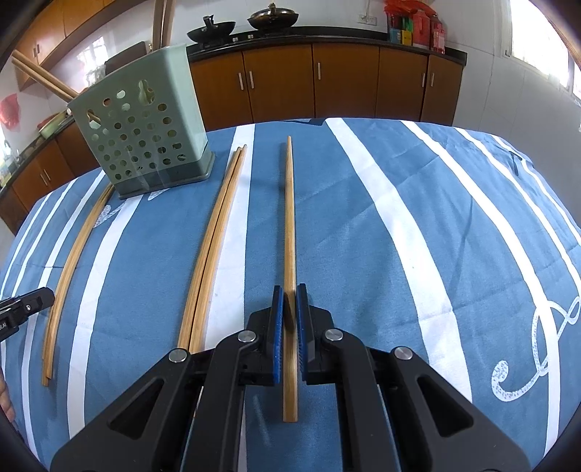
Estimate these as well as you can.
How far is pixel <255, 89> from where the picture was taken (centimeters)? The camera is 101.6 cm from pixel <255, 89>.
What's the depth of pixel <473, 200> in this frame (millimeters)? 168 mm, roughly.
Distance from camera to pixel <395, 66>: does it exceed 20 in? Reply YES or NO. YES
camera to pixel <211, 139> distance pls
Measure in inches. I'd estimate 10.6 in.
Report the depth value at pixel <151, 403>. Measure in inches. Pixel <151, 403> sits about 1.8 in away.
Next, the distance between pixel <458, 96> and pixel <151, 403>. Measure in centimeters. 195.5 cm or so.
